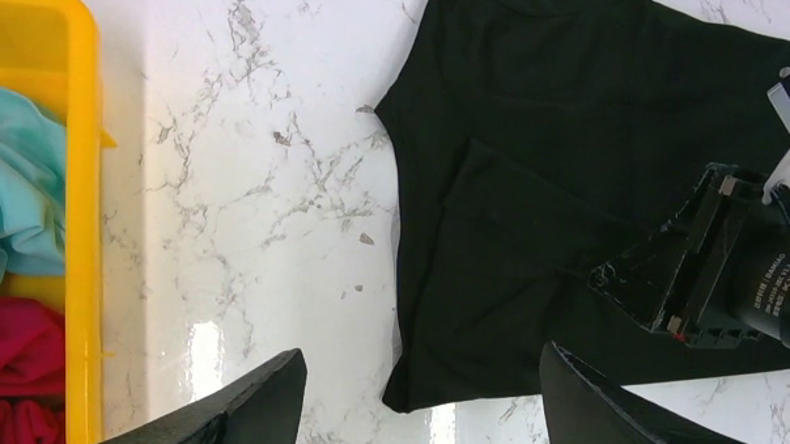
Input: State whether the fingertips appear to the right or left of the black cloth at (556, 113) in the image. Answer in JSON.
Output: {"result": "left"}
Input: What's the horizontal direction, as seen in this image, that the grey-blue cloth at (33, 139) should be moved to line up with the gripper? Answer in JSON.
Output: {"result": "right"}
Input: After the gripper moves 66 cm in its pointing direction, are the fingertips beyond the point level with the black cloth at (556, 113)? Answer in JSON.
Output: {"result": true}
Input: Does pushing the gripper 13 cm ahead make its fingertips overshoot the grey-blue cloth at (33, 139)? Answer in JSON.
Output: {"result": false}
